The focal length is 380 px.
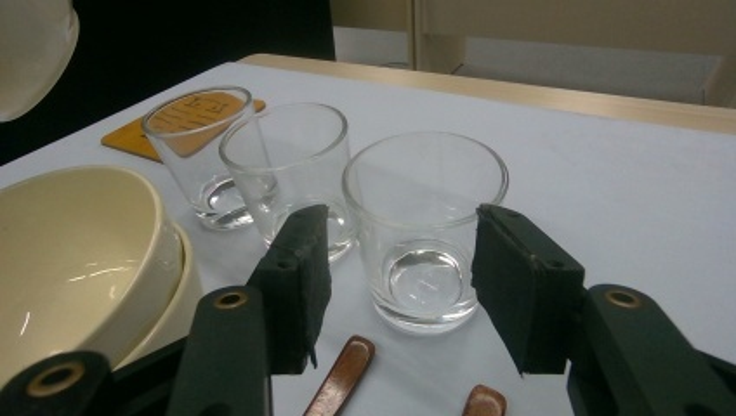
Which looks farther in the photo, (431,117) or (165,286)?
(431,117)

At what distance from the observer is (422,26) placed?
1.685 m

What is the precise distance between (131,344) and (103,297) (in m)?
0.080

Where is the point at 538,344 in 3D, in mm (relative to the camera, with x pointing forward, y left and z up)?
(76, -35, -28)

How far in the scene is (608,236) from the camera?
0.240 meters

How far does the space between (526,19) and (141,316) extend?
166.7 centimetres

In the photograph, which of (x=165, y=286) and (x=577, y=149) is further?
(x=577, y=149)

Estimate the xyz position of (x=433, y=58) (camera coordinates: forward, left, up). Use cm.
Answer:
(190.0, -32.7, 76.0)

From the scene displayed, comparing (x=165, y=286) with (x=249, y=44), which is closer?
(x=165, y=286)

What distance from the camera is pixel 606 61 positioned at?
206.3 centimetres

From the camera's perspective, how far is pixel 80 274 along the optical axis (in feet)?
0.650

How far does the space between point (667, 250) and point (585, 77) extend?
82.34 inches

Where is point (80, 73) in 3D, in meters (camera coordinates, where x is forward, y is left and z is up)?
(0.844, 0.648, 0.305)

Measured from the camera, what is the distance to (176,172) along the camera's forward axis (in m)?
0.252

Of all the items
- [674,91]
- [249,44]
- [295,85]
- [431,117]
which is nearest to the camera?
[431,117]

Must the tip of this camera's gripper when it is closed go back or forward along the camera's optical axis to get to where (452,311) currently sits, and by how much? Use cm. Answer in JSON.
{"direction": "forward", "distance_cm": 7.4}

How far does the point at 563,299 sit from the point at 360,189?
12.5 centimetres

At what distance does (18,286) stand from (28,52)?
0.358 feet

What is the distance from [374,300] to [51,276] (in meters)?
0.166

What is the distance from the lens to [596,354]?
6.4 centimetres

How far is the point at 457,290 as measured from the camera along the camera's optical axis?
17.3 centimetres

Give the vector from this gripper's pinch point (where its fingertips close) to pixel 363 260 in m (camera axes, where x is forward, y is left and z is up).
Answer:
(0.075, 0.011, -0.019)

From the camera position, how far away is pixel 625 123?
1.114 ft

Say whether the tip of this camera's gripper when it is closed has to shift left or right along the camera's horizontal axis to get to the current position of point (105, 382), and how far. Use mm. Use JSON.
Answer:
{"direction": "left", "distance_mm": 45}

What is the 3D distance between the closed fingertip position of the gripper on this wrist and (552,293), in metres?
0.049

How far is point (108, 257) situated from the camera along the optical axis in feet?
0.664

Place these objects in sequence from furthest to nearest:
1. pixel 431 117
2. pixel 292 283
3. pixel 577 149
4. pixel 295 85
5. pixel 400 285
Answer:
pixel 295 85, pixel 431 117, pixel 577 149, pixel 400 285, pixel 292 283
